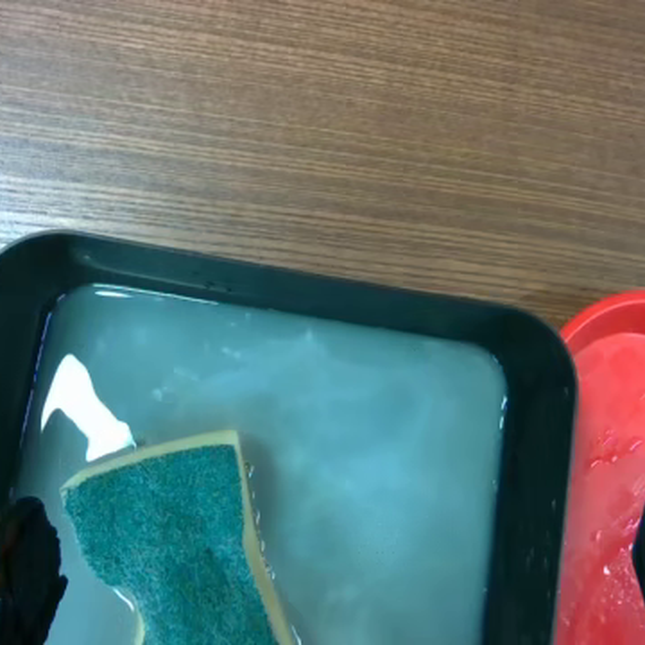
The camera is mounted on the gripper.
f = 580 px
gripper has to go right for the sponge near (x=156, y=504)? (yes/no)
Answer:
no
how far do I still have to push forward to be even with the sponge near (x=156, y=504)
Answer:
~6.3 cm
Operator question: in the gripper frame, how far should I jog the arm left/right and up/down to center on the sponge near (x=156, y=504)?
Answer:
left by 5.7 cm, down by 5.4 cm
